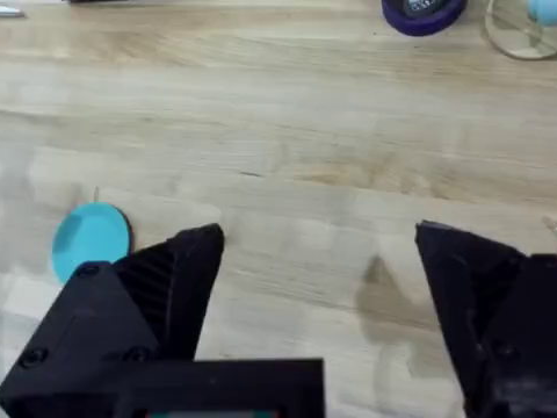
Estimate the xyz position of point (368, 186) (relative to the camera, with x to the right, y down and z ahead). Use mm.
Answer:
(102, -26, 471)

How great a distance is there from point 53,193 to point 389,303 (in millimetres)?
477

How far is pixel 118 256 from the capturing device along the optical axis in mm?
555

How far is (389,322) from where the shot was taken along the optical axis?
1.433ft

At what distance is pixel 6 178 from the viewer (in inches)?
25.64

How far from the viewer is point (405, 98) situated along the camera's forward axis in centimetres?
47.7

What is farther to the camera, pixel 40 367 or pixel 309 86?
pixel 309 86

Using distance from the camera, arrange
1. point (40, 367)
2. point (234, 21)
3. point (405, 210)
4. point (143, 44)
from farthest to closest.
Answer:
point (143, 44) → point (234, 21) → point (405, 210) → point (40, 367)

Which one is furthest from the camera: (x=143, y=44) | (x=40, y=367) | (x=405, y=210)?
(x=143, y=44)

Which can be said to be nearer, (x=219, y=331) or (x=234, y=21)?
(x=219, y=331)

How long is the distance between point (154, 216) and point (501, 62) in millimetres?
451

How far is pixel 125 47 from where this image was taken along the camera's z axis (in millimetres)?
629

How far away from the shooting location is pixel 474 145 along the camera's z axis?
44.1cm

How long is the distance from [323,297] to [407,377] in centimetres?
11.8

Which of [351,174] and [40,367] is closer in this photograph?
[40,367]

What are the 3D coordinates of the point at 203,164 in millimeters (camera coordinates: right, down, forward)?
(-94, -57, 547)

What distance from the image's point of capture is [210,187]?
0.54m

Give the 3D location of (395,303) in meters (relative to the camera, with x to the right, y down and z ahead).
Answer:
(0.123, 0.100, 0.438)

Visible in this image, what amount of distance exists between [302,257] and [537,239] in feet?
0.81

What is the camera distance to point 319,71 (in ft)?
1.70

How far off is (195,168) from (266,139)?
9.9 centimetres

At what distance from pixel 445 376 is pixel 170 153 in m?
0.42

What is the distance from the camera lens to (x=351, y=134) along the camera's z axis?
1.607 ft
